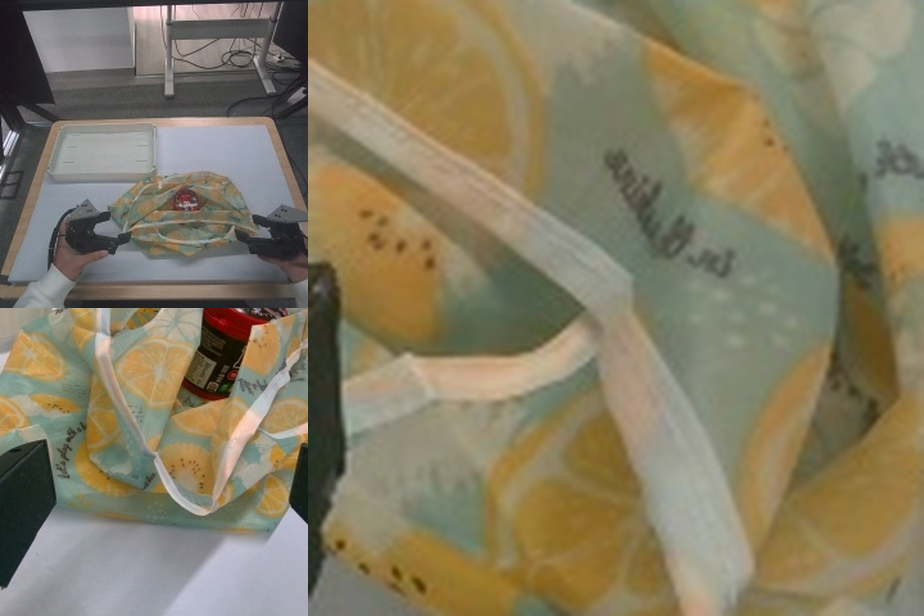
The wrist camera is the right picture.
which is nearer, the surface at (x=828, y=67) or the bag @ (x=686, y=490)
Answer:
the bag @ (x=686, y=490)
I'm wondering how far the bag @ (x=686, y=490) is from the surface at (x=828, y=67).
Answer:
about 74 millimetres
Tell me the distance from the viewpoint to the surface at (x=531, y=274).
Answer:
about 128 millimetres
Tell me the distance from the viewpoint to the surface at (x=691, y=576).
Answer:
about 99 millimetres
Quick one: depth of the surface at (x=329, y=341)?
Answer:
about 92 millimetres
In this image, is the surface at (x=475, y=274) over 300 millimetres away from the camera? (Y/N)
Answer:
N
